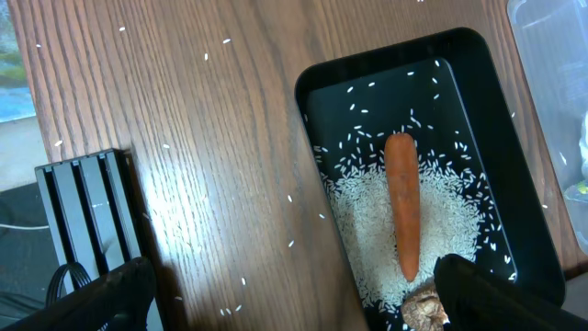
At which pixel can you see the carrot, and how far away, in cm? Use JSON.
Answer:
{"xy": [403, 202], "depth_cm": 26.6}

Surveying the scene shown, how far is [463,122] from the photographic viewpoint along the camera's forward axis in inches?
11.82

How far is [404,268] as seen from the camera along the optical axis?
27.3cm

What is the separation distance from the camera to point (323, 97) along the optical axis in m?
0.281

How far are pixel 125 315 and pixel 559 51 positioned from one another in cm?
44.3

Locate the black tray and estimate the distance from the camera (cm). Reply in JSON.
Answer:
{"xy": [312, 102], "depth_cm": 28.0}

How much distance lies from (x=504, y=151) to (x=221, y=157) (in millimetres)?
262

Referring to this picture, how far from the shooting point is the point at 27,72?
0.813 ft

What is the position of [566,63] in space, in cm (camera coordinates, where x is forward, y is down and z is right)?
(32.1, -11.1, 29.4)

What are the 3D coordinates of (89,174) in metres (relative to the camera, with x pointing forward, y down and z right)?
(0.233, 0.006, -0.162)

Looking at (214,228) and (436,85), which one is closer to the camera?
(214,228)

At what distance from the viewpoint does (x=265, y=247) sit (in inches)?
10.52

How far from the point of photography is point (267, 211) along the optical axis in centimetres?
26.9

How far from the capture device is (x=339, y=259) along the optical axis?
0.907 ft

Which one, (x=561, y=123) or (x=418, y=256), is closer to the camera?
(x=418, y=256)

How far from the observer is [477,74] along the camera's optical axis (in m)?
0.279

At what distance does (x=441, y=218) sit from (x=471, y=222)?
0.034m

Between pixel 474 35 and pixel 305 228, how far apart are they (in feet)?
0.758

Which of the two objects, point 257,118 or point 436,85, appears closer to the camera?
point 257,118
